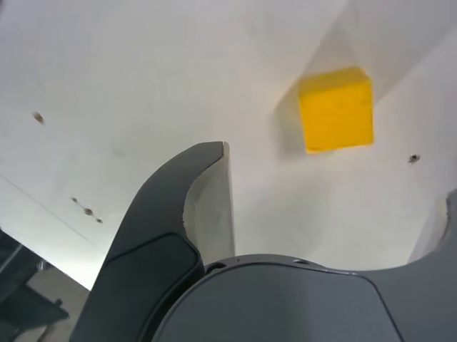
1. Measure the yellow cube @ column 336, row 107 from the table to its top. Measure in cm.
4
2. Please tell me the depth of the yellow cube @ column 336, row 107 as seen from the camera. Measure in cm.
16
